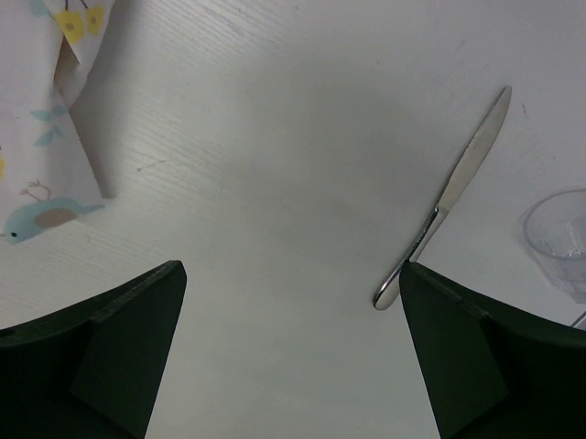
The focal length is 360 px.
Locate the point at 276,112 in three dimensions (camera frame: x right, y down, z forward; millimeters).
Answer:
(-8, -68, 234)

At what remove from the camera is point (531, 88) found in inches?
9.43

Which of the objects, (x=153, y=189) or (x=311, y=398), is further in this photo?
(x=311, y=398)

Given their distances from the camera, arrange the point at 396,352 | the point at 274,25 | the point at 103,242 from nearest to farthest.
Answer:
the point at 274,25
the point at 103,242
the point at 396,352

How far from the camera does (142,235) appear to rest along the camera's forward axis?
26.2 centimetres

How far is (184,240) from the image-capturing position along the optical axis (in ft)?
0.872

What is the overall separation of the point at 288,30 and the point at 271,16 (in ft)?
0.042

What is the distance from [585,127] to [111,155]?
0.329 meters

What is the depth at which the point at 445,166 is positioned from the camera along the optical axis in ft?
0.844

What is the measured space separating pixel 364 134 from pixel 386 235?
0.262 feet

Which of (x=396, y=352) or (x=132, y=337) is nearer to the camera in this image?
(x=132, y=337)

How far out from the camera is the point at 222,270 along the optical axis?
0.910 ft

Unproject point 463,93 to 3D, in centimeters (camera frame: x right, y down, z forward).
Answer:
(11.6, -8.3, 23.8)

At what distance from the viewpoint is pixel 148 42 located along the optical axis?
0.699ft

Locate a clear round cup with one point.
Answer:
(558, 239)

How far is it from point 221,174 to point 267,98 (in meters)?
0.060

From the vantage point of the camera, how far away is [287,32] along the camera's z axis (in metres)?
0.216

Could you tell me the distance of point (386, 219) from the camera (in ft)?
0.886
